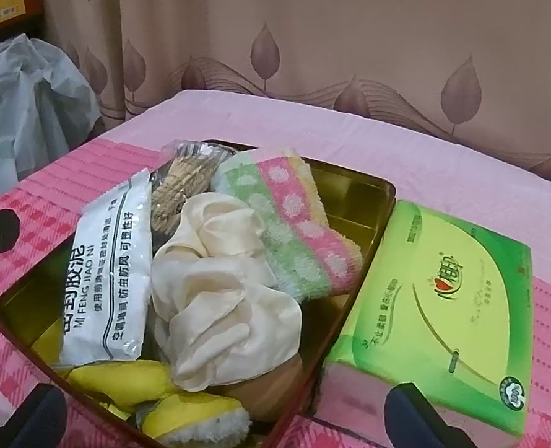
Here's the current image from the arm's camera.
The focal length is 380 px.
Prompt: What is the Euclidean distance between the spot at (190, 121) and the spot at (355, 195) (mm)? Format: JSON
Response: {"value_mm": 286}

Prompt: What is the Euclidean distance between the spot at (512, 351) and the spot at (84, 446) (mm)? Format: JSON
Response: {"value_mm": 216}

Prompt: What is the Euclidean distance between the spot at (25, 72) and the spot at (344, 139) (mm)? Format: JSON
Response: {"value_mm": 689}

